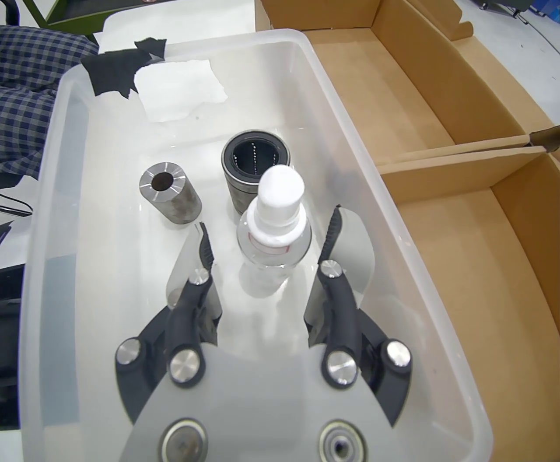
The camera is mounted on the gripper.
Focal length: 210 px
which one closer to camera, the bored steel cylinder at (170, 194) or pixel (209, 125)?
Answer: The bored steel cylinder at (170, 194).
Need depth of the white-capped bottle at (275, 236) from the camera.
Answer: 0.090 m.
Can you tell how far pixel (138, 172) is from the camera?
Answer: 0.231 m.
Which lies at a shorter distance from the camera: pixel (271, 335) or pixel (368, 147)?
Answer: Pixel (271, 335).
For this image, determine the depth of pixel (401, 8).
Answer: 0.273 m.
